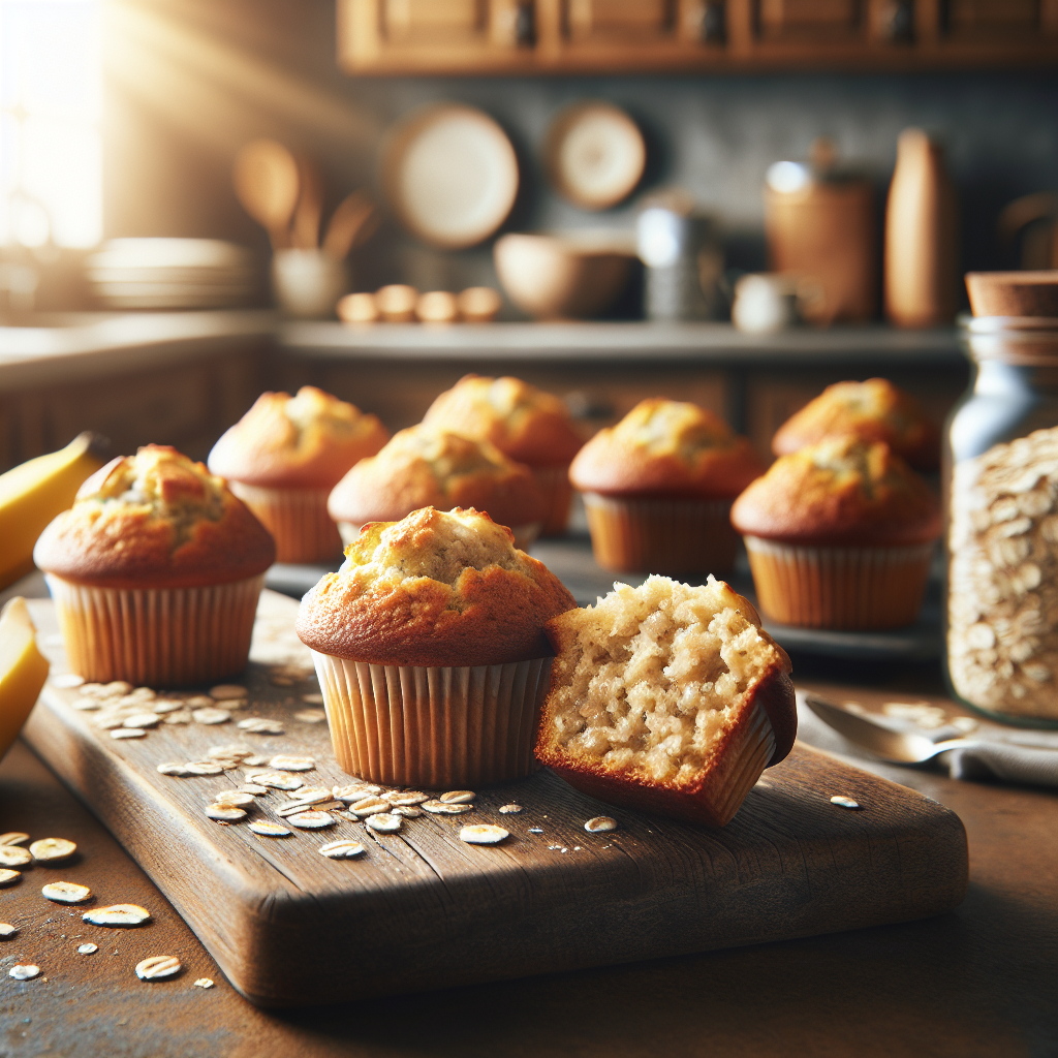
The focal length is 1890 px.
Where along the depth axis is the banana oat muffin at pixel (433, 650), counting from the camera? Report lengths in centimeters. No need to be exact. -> Around 52 cm.
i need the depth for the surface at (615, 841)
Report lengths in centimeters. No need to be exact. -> Around 47 cm.
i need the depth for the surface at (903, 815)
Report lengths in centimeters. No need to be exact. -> Around 49 cm.
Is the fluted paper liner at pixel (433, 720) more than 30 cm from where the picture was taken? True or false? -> True.
